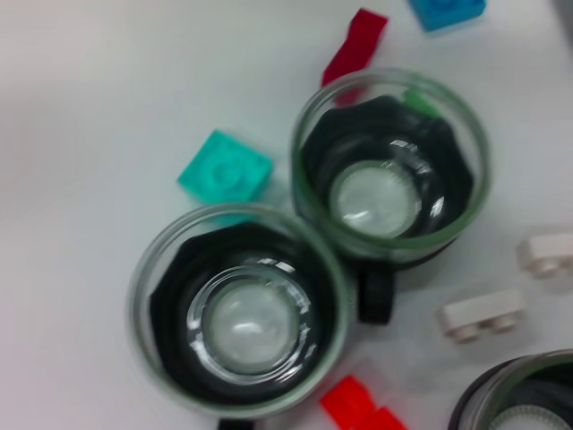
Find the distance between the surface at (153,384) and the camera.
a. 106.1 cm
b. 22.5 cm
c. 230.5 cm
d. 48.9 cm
b
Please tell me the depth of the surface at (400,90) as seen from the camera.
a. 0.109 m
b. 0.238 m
b
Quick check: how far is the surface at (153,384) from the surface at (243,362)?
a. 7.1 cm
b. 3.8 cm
b
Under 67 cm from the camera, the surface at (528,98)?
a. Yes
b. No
a
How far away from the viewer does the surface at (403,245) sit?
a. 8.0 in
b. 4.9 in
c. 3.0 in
a
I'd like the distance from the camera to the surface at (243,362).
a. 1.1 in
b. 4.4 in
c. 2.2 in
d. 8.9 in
d
